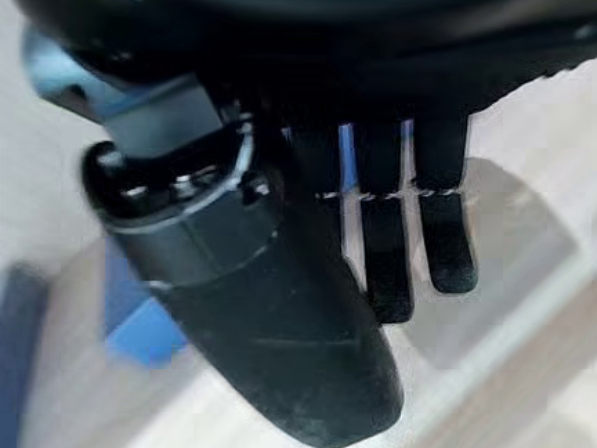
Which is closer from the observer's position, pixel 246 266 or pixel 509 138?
pixel 246 266

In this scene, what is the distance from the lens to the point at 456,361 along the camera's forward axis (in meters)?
0.146

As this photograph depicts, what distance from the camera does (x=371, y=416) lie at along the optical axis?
0.276 feet

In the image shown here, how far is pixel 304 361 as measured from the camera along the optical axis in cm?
7.2

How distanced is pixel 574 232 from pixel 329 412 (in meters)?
0.118

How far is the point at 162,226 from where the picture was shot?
2.17 inches

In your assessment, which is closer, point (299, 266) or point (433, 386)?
point (299, 266)

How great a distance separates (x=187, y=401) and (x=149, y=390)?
0.036 metres

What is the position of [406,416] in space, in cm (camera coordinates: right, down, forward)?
(3.9, 6.8, 14.7)

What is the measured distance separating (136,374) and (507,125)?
24.8 centimetres

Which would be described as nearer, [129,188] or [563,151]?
[129,188]

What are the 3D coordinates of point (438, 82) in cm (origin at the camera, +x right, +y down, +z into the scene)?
(2.3, -2.4, 6.9)

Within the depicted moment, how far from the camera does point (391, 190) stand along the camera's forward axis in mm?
137

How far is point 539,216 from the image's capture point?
0.155m

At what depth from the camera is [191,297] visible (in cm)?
6.3

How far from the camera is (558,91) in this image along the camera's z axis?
180mm

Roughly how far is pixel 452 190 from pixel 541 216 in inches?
1.91

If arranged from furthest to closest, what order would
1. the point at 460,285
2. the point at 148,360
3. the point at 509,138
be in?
the point at 148,360
the point at 509,138
the point at 460,285

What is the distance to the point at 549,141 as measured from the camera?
0.170m

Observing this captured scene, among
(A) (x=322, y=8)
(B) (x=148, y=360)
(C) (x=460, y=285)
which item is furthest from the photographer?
(B) (x=148, y=360)

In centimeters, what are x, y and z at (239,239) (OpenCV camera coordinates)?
(-0.8, 0.2, 5.9)
